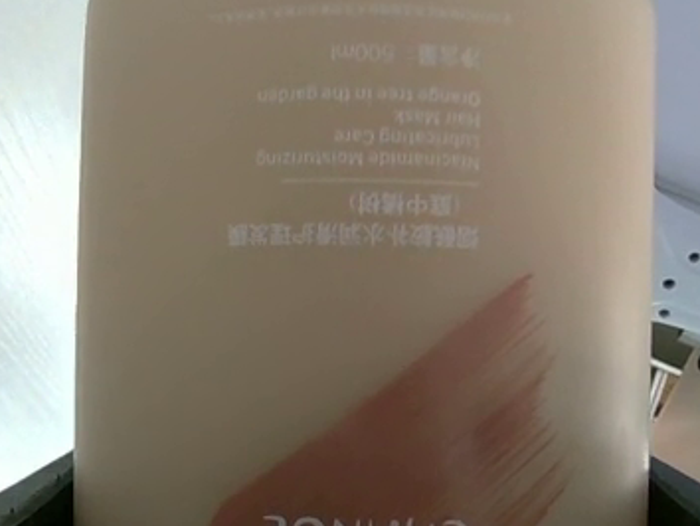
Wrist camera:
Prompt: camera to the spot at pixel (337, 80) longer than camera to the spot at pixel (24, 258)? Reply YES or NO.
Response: NO

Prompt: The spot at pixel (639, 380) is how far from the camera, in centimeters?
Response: 10.3 centimeters

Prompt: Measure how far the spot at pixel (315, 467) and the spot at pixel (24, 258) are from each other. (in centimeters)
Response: 17.2 centimeters

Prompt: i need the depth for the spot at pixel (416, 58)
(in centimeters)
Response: 9.1 centimeters

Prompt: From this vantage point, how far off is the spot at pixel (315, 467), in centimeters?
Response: 8.5 centimeters

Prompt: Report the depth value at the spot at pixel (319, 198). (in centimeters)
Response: 8.9 centimeters

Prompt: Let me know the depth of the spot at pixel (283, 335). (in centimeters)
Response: 8.7 centimeters

